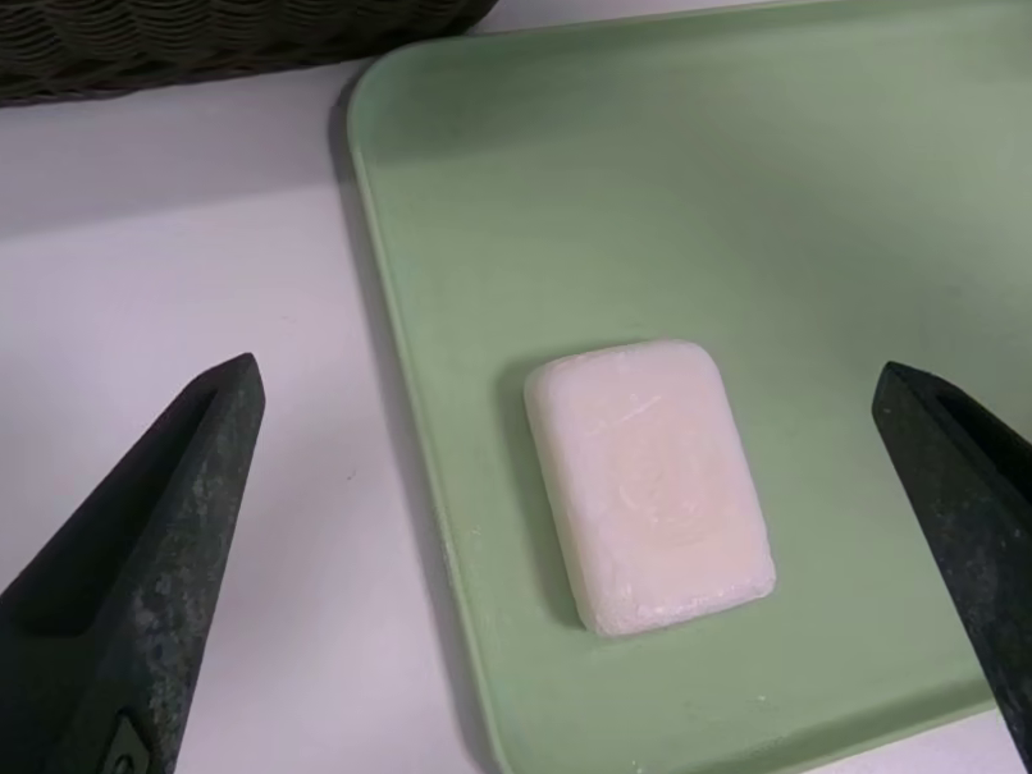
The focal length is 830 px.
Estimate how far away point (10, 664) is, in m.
0.07
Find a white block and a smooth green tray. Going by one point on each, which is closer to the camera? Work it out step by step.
White block: pixel (661, 526), depth ≈ 24.5 cm
Smooth green tray: pixel (826, 187), depth ≈ 31.9 cm
Compare the depths: 24.5 < 31.9
Closer to the camera: white block
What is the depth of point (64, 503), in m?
0.25
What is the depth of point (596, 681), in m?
0.26
